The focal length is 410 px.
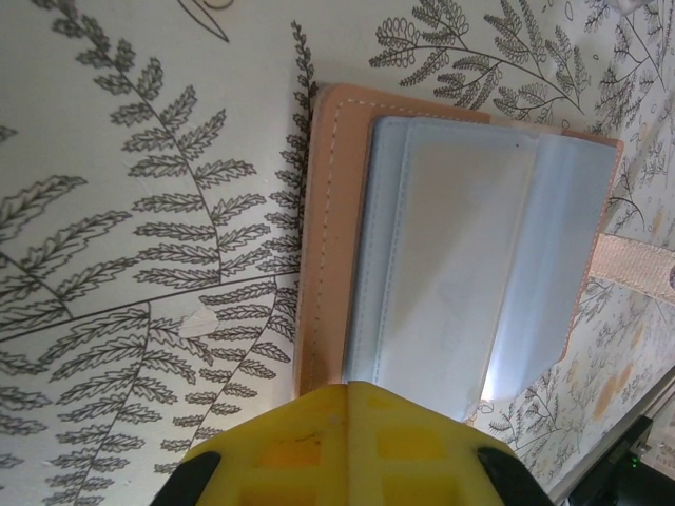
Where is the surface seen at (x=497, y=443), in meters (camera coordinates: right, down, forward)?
(0.025, 0.030, 0.065)

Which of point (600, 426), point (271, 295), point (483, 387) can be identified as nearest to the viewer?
point (271, 295)

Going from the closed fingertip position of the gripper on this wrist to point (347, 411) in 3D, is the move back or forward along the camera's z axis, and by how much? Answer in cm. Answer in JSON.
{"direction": "back", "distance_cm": 1.7}

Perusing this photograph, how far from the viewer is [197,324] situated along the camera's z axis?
0.258 ft

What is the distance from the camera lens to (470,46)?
0.346ft

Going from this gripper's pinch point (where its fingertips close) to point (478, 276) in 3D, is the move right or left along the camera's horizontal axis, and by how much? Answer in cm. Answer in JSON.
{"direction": "right", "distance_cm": 3.8}

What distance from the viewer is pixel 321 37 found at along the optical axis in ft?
0.26

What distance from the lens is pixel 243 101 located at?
0.07 m

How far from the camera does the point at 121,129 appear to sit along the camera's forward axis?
61mm

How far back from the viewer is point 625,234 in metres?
0.23

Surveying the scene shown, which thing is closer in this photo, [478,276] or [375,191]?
[375,191]

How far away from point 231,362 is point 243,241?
0.03 meters

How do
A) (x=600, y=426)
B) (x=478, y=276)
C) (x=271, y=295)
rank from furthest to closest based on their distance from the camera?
(x=600, y=426) > (x=478, y=276) > (x=271, y=295)

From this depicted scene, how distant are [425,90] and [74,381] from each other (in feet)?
0.31

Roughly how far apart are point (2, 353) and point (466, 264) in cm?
10.1

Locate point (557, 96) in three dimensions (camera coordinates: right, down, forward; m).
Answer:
(0.074, -0.054, 0.140)

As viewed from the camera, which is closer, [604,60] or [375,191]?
[375,191]

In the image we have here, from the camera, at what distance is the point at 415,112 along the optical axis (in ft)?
0.30

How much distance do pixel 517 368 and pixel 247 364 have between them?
107 millimetres

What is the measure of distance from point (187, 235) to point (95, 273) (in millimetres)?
15

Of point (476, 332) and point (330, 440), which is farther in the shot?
point (476, 332)

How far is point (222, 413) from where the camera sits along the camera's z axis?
3.46 inches

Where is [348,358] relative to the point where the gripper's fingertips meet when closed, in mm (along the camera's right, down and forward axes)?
(0, -9, 4)

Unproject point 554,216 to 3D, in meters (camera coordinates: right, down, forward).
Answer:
(0.073, -0.013, 0.139)

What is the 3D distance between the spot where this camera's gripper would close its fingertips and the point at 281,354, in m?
0.02

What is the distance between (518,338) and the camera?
0.15 m

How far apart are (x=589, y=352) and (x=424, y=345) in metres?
0.20
